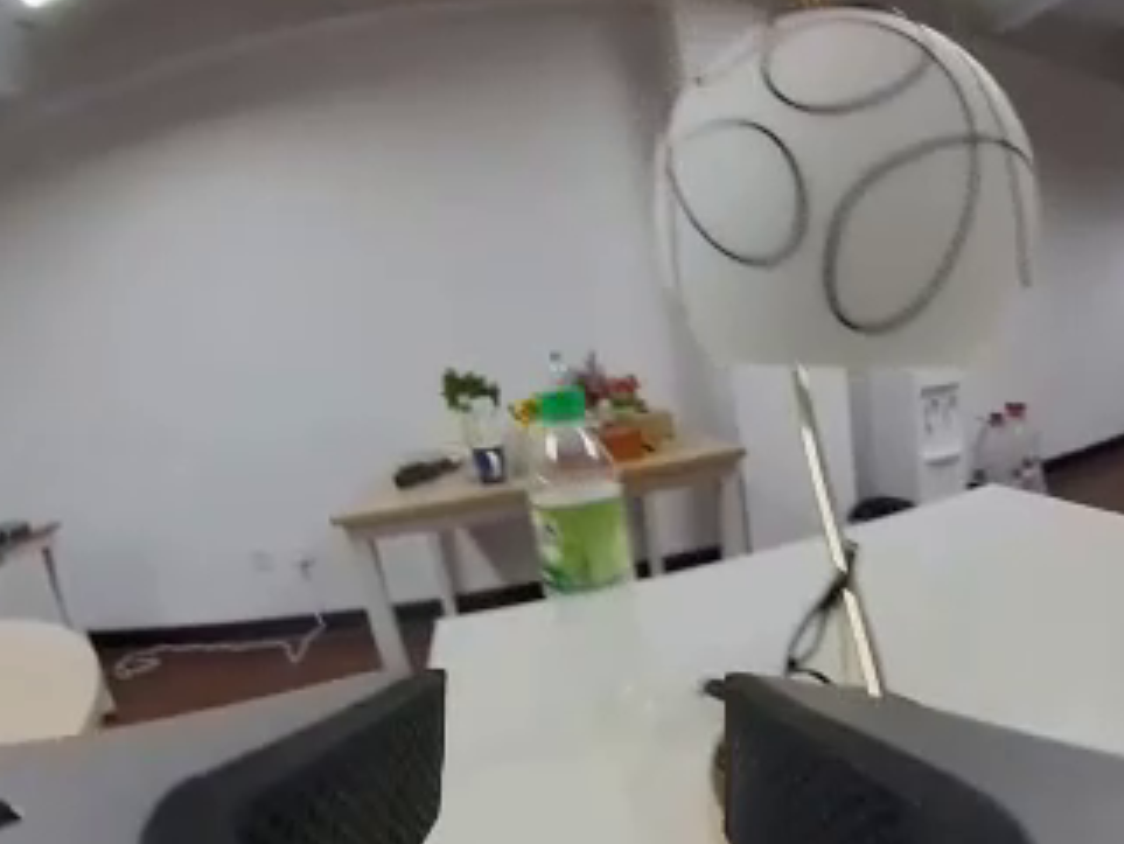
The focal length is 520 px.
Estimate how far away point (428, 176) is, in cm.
205.4
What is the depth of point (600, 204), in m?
2.210
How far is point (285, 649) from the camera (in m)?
1.994
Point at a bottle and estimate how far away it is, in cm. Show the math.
Location: (579, 520)
Opposite edges: (558, 391), (592, 588)
Apparent size = √((592 - 558)² + (588 - 391)²) = 200 px
Real size ≈ 12.8 cm
Distance from the camera = focal length · real size / apparent size = 520 · 12.8 / 200 = 33.3 cm
